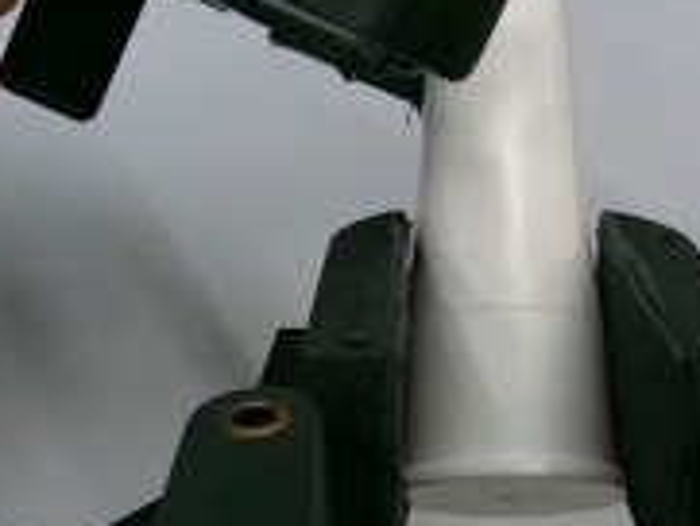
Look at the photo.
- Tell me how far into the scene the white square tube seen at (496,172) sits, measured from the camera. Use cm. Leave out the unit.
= 9.0
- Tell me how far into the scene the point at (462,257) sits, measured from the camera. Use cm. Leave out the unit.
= 8.6
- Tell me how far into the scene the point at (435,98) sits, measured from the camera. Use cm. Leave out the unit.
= 9.9
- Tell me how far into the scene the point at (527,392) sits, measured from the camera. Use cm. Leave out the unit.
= 7.8
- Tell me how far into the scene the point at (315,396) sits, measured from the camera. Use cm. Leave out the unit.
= 6.9
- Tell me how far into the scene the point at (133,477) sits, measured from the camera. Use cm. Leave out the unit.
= 18.4
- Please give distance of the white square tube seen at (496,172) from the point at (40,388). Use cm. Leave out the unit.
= 14.6
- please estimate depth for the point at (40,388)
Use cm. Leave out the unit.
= 20.1
